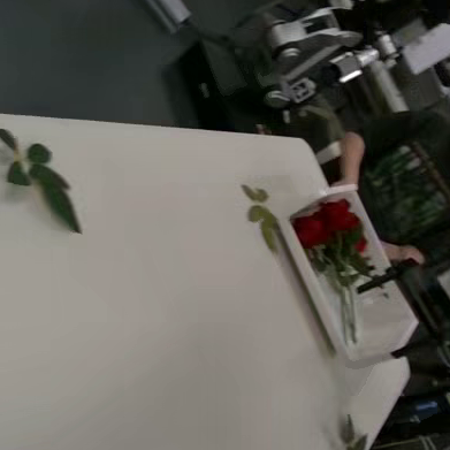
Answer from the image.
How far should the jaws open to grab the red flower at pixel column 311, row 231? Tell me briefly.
Something like 5.9 cm.
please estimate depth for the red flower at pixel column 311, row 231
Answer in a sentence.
I'd estimate 94.8 cm.
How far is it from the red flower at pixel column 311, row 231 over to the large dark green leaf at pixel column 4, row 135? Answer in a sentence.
I get 65.2 cm.
